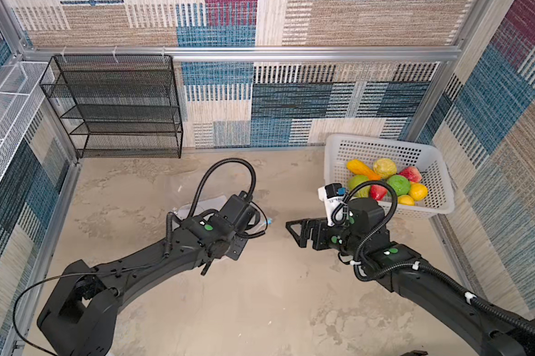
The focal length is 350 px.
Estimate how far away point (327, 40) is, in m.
0.957
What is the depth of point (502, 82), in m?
0.825
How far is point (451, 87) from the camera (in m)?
1.016
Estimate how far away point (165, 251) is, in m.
0.545
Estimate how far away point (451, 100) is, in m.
1.016
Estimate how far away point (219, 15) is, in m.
0.893
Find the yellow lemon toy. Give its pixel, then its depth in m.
(418, 191), 1.042 m
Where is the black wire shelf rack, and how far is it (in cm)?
(110, 106), 111.5 cm
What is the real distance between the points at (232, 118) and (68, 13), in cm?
55.3
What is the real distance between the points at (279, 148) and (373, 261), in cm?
69.2
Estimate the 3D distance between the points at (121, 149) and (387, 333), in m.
0.987
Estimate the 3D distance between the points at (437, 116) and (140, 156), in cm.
98.2
